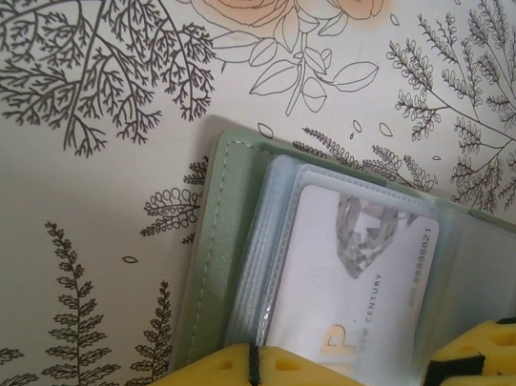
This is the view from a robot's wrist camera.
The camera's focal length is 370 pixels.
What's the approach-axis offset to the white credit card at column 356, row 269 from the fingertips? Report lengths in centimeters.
Around 2.3 cm forward.
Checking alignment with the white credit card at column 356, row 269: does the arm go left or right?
For the white credit card at column 356, row 269, it's right.
